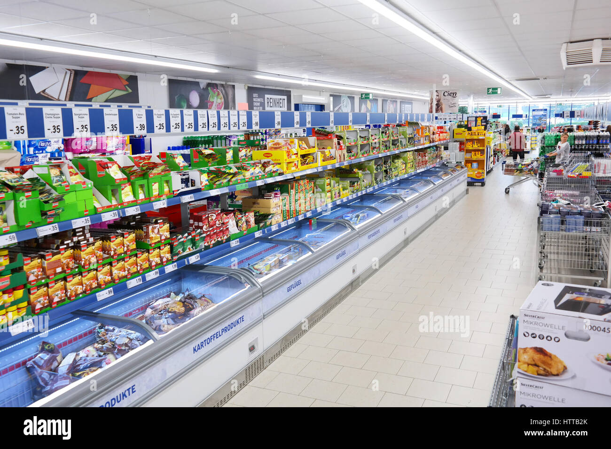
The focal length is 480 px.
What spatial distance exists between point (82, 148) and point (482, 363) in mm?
8607

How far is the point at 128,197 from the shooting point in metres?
3.23

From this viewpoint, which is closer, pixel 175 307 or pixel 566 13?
pixel 175 307

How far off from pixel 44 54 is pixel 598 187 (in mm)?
9726

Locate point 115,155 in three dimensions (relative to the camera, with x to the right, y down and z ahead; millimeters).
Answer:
(-1385, -505, 3477)

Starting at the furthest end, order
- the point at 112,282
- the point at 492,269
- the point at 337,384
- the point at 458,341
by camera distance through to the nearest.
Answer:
the point at 492,269 → the point at 458,341 → the point at 337,384 → the point at 112,282

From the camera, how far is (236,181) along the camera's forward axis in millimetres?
4316

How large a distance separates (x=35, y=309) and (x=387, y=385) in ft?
8.47

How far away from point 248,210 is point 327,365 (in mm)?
1810

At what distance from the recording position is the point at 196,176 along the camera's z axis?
153 inches

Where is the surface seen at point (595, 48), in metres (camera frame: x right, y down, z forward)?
(4.79, -2.91, 7.88)

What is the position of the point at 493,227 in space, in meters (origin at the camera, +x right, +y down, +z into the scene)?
(3.67, 0.06, 9.34)

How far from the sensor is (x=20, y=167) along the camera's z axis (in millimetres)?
2762

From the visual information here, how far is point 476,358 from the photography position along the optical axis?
4230 mm

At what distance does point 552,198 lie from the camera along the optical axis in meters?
6.10

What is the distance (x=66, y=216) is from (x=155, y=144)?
10796mm

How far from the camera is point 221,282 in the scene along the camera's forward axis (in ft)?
13.3

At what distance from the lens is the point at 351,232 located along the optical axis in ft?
19.6

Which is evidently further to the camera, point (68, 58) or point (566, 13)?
point (68, 58)

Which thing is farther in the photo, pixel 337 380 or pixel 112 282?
pixel 337 380

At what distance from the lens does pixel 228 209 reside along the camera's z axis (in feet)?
15.0

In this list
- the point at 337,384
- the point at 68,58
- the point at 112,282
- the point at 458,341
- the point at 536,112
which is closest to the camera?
the point at 112,282

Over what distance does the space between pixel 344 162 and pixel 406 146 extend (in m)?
3.27
